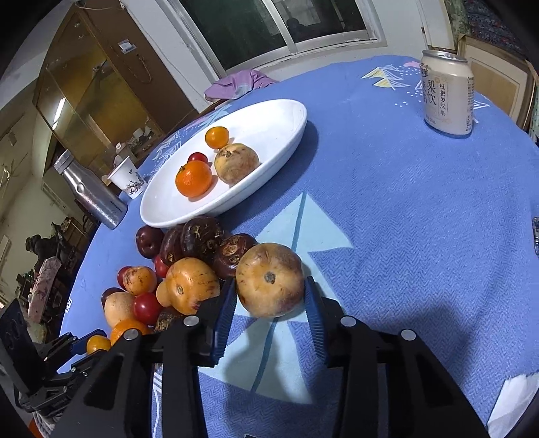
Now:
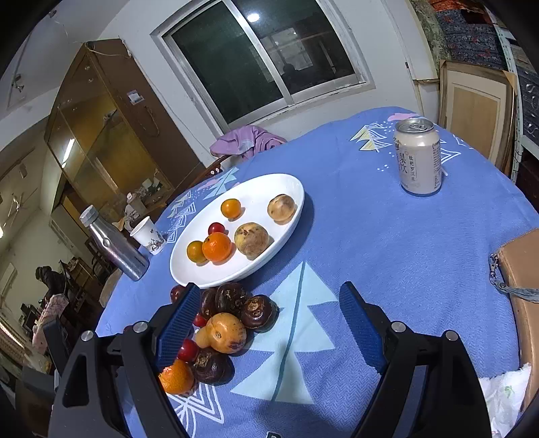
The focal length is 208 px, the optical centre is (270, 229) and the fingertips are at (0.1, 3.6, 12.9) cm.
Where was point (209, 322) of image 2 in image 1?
[169, 271]
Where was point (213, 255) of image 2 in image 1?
[188, 188]
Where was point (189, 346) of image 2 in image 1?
[151, 304]
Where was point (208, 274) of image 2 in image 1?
[182, 212]
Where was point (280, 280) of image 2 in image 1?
[271, 216]
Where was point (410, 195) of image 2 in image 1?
[437, 133]
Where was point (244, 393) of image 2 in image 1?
[214, 374]
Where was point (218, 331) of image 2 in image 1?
[180, 285]
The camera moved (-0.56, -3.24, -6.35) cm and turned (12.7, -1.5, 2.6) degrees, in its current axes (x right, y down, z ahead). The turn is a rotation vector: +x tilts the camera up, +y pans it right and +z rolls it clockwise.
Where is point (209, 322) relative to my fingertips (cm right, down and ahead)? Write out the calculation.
Match in image 1: (169, 271)
Lens distortion: large, but it mostly cancels out here
Corrected for the turn = (169, 271) rotated by (-12.7, 1.5, -2.6) degrees = (172, 326)
Shift in x = 172 - 209 = -37 px
Pixels from centre = 172 - 270 = -98 px
Depth = (focal length * move right - pixels from centre * move ahead) / shift = (208 * (-0.56) - (-98) * (-6.35)) / (-37) = (-116.48 - 622.3) / (-37) = -738.78 / (-37) = 20.0 cm
Right of the camera: about -6.5 cm
Down from the camera: about 9.9 cm
From the fingertips = (right, down, depth) - fingertips = (-6.5, 9.9, 20.0) - (0.1, 3.6, 12.9) = (-6.6, 6.3, 7.1) cm
Between the fingers? no
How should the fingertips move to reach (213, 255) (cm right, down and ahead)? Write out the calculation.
Match in image 1: (188, 188)
Lens distortion: too large to triangulate
Estimated depth: about 29.2 cm
Right of the camera: about -8.3 cm
Down from the camera: about 3.7 cm
From the fingertips = (right, down, depth) - fingertips = (-8.3, 3.7, 29.2) - (0.1, 3.6, 12.9) = (-8.4, 0.1, 16.3) cm
Between the fingers? no
